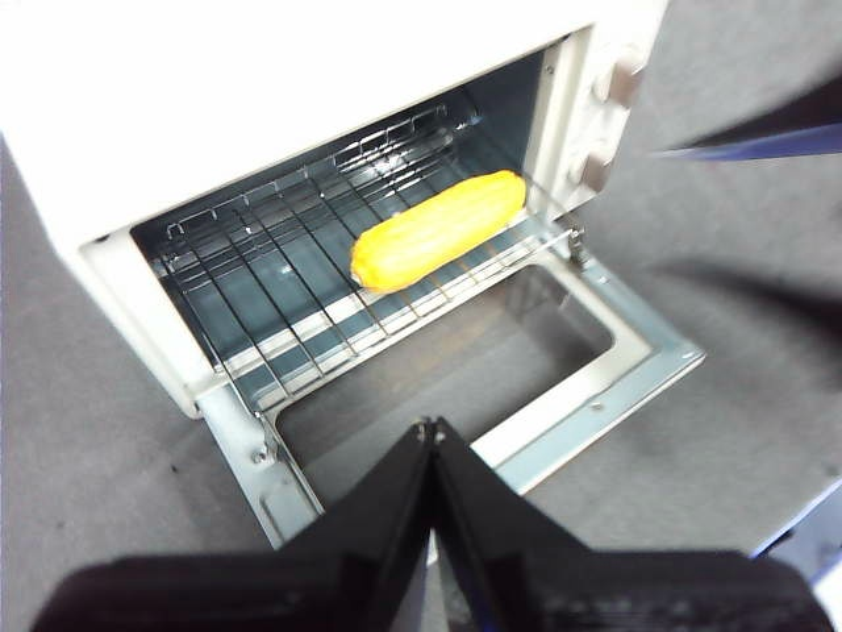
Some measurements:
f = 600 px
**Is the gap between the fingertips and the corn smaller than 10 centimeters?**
No.

